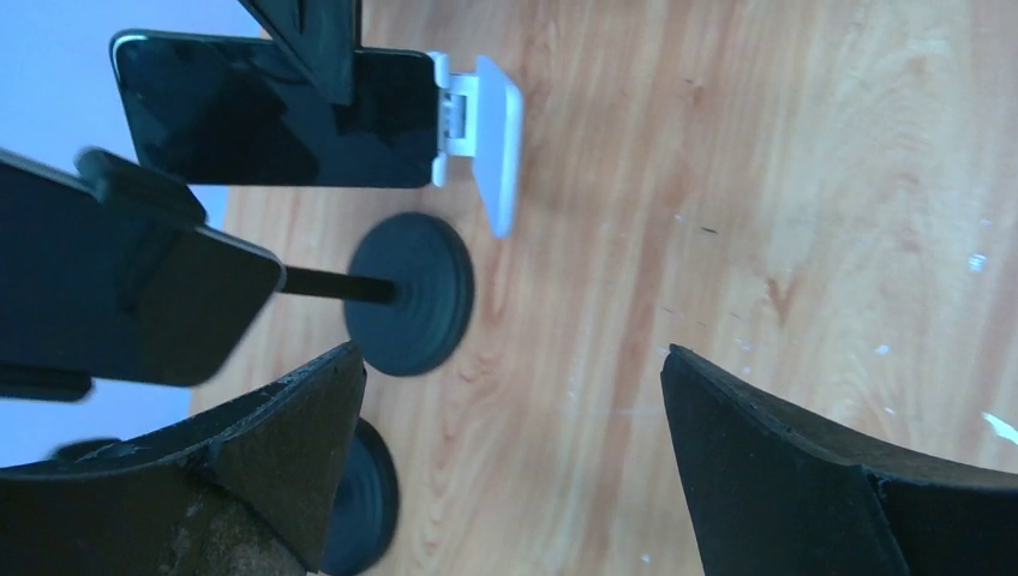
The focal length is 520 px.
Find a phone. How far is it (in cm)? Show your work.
Pixel: (234, 123)
Opposite edges: (267, 185), (278, 47)
Apparent span = √((278 − 267)² + (185 − 47)²) = 138 px
Physical span ≈ 6.5 cm
Distance = focal length × physical span ÷ apparent span = 520 × 6.5 ÷ 138 = 24.5 cm
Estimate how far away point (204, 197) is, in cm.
50.3
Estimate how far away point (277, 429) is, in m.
0.094
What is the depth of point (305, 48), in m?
0.235
